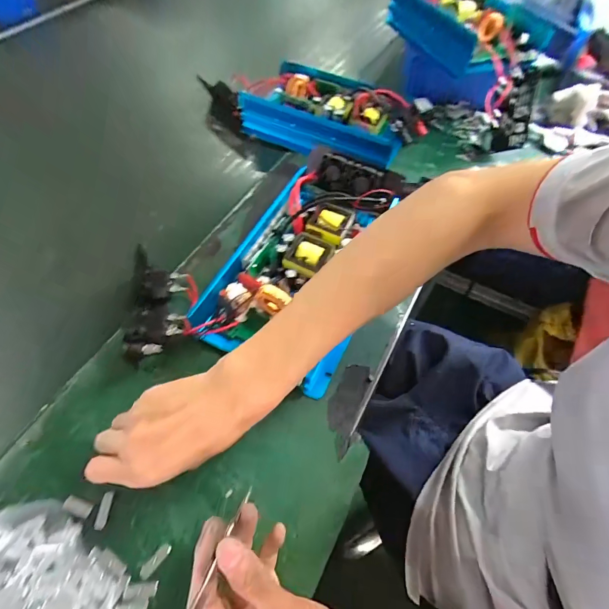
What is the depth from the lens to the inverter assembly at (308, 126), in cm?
55.8
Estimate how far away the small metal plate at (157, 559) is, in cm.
28.3
